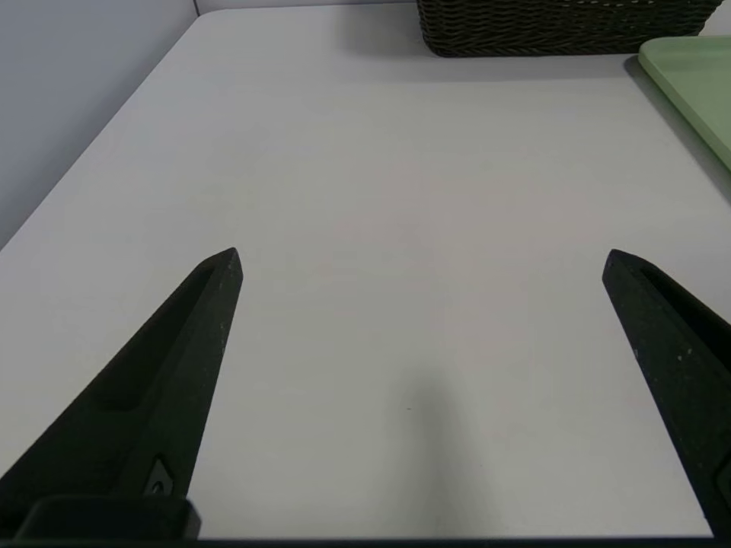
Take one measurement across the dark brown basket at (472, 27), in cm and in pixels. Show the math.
Actual size ≈ 23.7 cm
Edge pixels: (421, 28), (702, 28)
Size in pixels = 702 − 421 = 281 px
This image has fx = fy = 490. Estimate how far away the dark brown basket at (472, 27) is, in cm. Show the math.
Depth = focal length × actual size / size in pixels = 490 × 23.7 / 281 = 41.3 cm
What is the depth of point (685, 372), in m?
0.089
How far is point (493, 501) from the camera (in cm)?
16.6
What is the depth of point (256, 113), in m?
0.376
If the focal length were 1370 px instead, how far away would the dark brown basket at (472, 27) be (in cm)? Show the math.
Depth = focal length × actual size / size in pixels = 1370 × 23.7 / 281 = 115.5 cm
